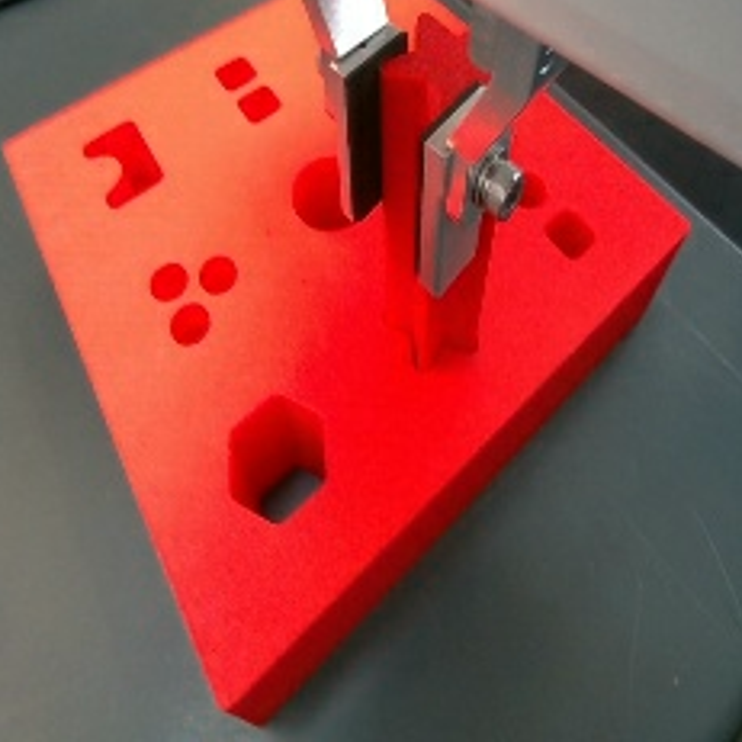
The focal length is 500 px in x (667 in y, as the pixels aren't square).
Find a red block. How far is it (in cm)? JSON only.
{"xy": [229, 329], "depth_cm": 19.3}
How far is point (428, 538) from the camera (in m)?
0.192
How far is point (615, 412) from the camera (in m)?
0.233
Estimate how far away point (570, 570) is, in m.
0.203
